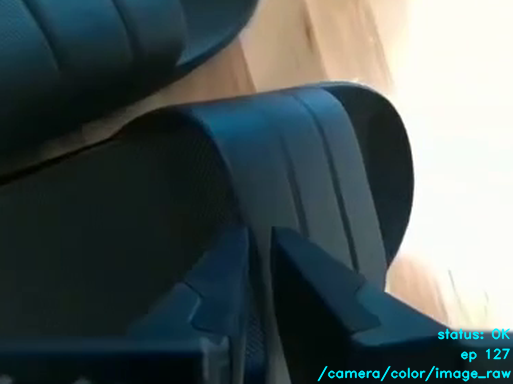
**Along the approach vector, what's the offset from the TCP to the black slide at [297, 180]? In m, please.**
~0.016 m

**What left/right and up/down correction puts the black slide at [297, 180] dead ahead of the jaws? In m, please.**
Right by 0.009 m / up by 0.010 m

